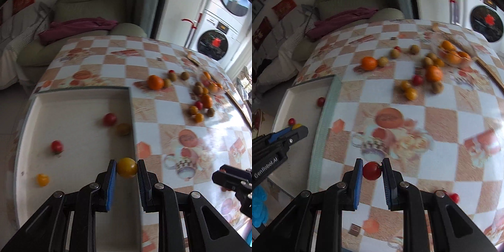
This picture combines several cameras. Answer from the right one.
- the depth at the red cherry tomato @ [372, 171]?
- Its depth is about 0.111 meters.
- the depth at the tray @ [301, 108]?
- Its depth is about 0.285 meters.
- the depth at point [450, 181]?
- Its depth is about 0.154 meters.
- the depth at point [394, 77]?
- Its depth is about 0.250 meters.
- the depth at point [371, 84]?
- Its depth is about 0.255 meters.
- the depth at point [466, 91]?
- Its depth is about 0.199 meters.
